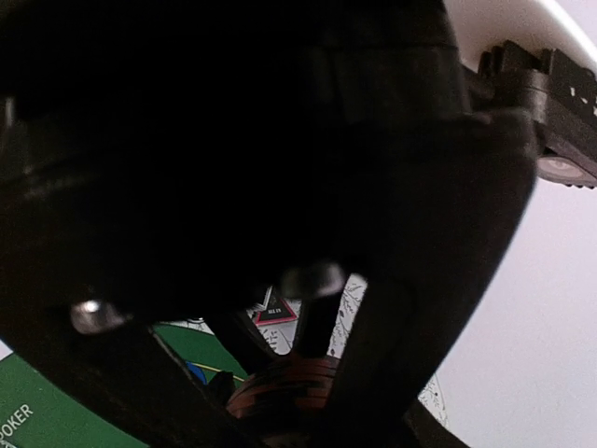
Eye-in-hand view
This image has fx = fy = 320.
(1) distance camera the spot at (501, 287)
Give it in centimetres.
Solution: 45 centimetres
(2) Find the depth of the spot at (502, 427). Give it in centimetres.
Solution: 41 centimetres
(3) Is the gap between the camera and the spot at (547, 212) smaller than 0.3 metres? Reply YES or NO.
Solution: NO
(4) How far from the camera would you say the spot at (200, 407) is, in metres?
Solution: 0.04 metres
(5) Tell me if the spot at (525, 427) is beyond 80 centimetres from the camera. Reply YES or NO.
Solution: NO
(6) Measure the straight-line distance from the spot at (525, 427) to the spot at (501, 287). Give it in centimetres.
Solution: 27 centimetres
